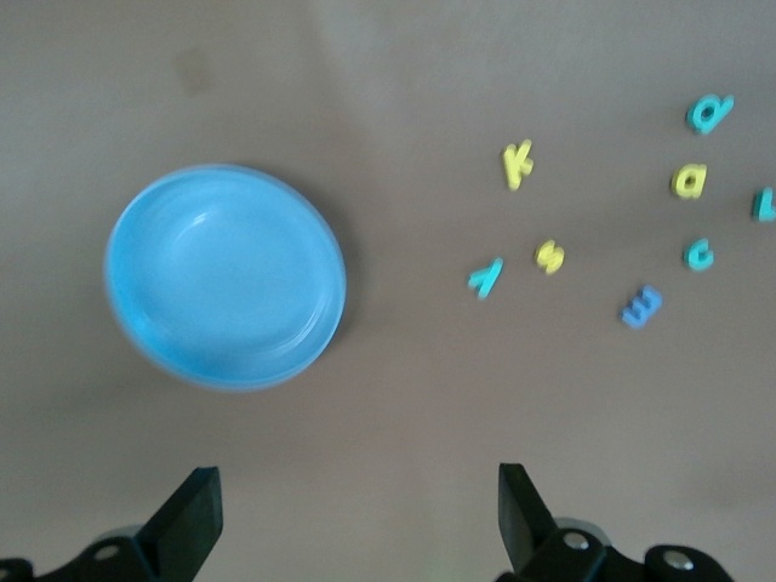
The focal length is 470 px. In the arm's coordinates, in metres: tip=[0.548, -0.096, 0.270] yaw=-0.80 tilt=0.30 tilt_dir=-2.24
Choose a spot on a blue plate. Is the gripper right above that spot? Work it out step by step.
Blue plate: at (224, 277)
Spot straight below the gripper: (366, 251)
Offset right in the picture ≈ -0.126 m
Offset up in the picture ≈ -0.018 m
Picture right, in the arm's axes = (cos(yaw), sin(yaw)) = (cos(-0.80), sin(-0.80)) = (0.697, -0.717)
Picture up, in the arm's axes = (-sin(yaw), cos(yaw)) = (0.717, 0.697)
Move = offset right × picture right + offset up × picture up = -0.126 × (0.697, -0.717) + (-0.018) × (0.717, 0.697) = (-0.101, 0.078) m
New position = tip + move = (0.548, -0.096) + (-0.101, 0.078) = (0.447, -0.018) m
Length of the move = √((-0.101)² + 0.078²) = 0.128 m
Lined up (within 0.02 m)? 0.128 ≥ 0.02, so no
